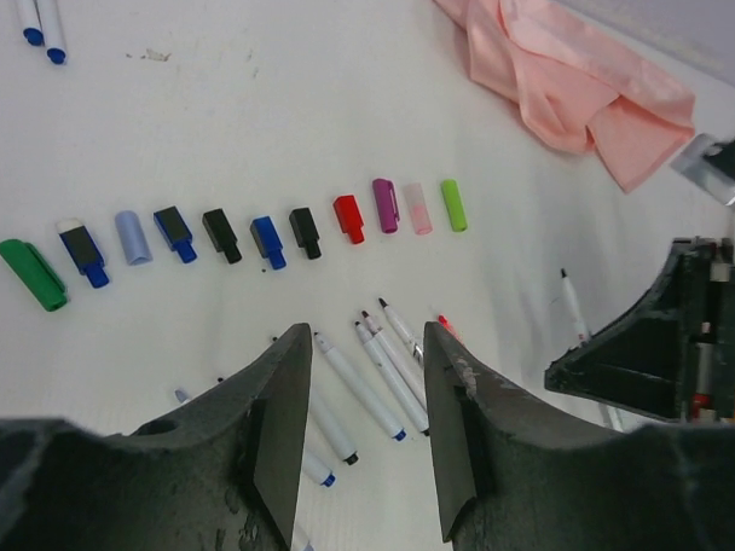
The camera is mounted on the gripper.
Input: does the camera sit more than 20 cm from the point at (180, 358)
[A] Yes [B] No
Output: A
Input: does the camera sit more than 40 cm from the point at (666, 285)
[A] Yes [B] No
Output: B
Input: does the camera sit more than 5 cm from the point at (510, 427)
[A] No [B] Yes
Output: B
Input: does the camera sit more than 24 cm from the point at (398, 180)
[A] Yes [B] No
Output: A
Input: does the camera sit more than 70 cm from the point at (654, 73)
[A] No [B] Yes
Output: A
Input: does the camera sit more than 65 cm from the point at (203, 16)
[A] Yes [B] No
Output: B
